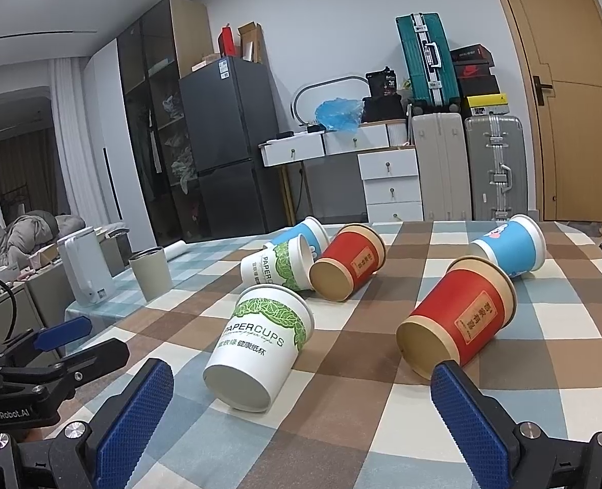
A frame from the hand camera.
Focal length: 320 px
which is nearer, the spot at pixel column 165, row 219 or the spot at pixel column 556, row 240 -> the spot at pixel column 556, row 240
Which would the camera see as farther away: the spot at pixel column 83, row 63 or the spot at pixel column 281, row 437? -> the spot at pixel column 83, row 63
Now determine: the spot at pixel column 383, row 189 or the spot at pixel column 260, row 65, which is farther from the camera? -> the spot at pixel column 260, row 65
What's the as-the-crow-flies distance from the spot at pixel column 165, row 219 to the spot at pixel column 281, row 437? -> 9.9 feet
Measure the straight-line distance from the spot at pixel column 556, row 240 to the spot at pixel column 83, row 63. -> 14.2 feet
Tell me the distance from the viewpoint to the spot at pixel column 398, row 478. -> 0.4 feet
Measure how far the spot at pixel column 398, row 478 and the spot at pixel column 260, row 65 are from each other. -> 8.9 feet
